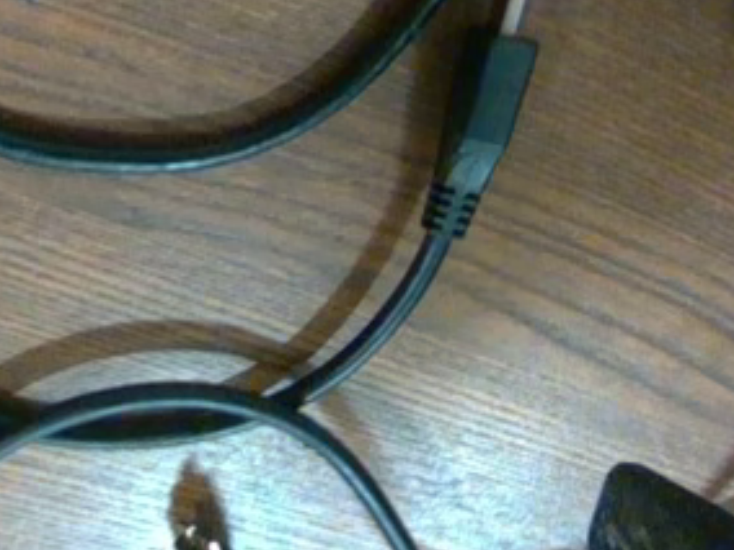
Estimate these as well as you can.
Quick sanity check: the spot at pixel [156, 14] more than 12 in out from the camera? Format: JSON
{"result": false}

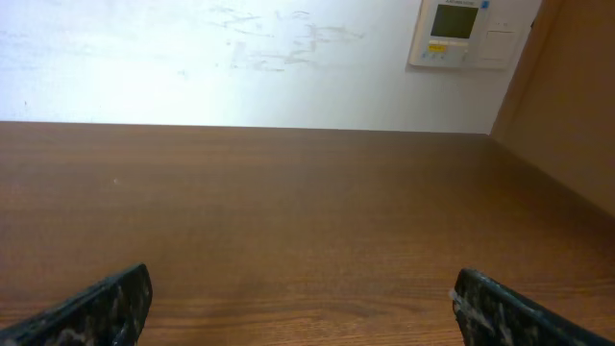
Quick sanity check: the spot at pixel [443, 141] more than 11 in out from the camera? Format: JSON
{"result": true}

